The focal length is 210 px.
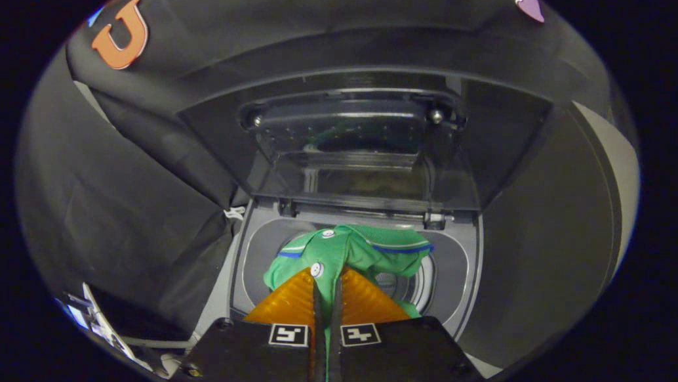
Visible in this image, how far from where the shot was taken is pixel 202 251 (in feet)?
3.491

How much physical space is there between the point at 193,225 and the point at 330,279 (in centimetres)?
114.8

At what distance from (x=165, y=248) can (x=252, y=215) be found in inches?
39.51

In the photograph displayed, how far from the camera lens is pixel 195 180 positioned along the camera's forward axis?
84.9cm

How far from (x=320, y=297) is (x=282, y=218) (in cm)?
20.1

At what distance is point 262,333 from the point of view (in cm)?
5.7

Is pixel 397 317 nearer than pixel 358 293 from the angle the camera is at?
Yes

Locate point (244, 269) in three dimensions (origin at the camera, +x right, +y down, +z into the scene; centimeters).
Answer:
(-14.1, 13.8, 27.7)

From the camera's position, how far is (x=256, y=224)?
0.301 metres

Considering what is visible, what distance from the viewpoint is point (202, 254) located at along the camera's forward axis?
1052 millimetres

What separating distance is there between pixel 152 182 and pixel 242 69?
0.715 metres

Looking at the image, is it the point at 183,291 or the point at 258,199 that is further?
the point at 183,291

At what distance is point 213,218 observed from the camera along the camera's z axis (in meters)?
1.040

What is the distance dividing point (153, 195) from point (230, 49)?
0.808 m

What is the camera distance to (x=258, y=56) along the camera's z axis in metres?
0.350

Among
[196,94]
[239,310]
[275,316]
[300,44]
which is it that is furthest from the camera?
[196,94]

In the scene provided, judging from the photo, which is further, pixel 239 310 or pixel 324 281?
pixel 239 310

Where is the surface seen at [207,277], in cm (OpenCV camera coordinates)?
(-83.6, 65.3, 105.5)

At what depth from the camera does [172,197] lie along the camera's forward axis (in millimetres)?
772

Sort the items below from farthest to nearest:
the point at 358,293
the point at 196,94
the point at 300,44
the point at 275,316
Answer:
the point at 196,94 > the point at 300,44 > the point at 358,293 > the point at 275,316

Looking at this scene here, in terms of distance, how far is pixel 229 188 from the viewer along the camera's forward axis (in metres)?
1.029

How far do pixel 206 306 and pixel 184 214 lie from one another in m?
0.717

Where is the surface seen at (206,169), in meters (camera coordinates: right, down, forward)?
(-0.620, -0.109, 0.843)
